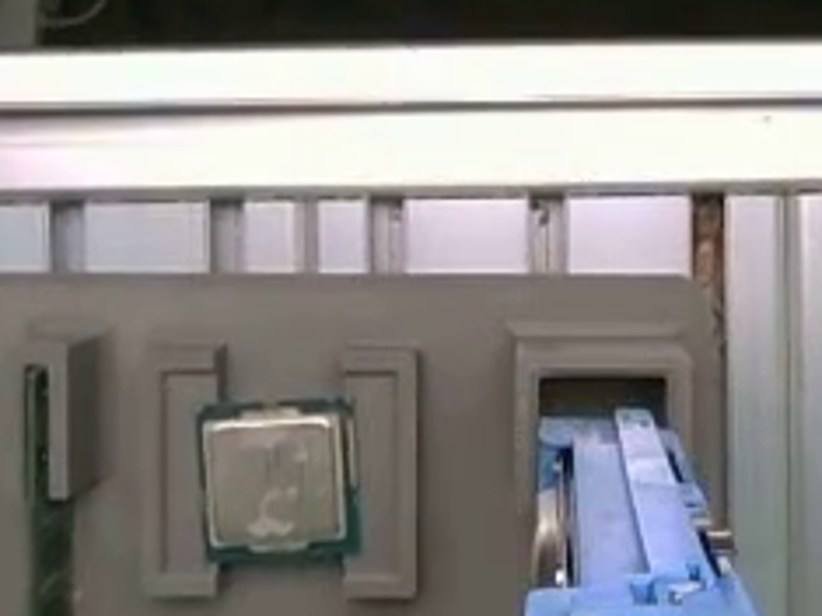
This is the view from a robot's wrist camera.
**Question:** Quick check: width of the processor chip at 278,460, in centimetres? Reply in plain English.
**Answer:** The width across the processor chip at 278,460 works out to 3.5 cm.

